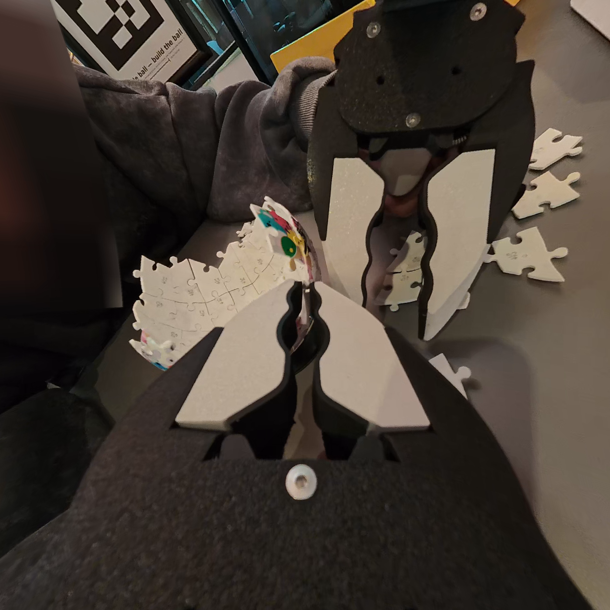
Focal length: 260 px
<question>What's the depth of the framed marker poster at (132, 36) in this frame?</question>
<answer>Its depth is about 554mm.</answer>
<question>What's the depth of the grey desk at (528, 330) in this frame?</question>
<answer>Its depth is about 129mm.</answer>
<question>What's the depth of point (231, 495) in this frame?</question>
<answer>Its depth is about 47mm.</answer>
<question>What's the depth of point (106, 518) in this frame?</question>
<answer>Its depth is about 47mm.</answer>
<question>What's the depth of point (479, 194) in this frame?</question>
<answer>Its depth is about 115mm.</answer>
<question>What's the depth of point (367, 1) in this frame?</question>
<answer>Its depth is about 236mm.</answer>
